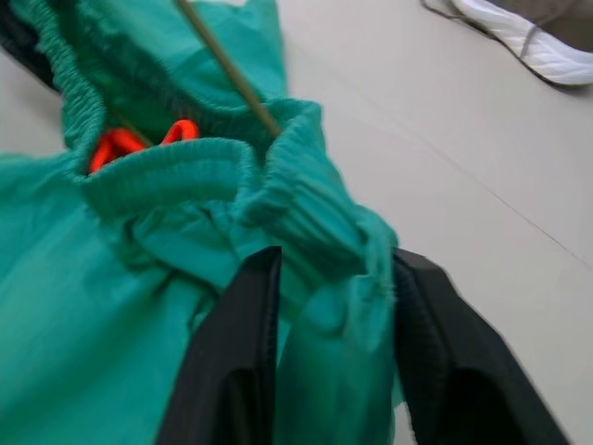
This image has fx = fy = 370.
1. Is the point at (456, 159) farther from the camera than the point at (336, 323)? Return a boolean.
True
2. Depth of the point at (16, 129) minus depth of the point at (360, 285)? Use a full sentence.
The point at (16, 129) is more remote from the camera than the point at (360, 285) by 14.7 cm.
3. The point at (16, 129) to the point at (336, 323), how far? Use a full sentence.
The vector from the point at (16, 129) to the point at (336, 323) has a length of 24.5 cm.
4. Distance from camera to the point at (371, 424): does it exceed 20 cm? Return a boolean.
False
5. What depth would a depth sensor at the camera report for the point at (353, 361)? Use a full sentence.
The distance from the camera to the point at (353, 361) is 7.4 cm.
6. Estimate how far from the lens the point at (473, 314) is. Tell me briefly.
The scene depth at the point at (473, 314) is 6.7 cm.
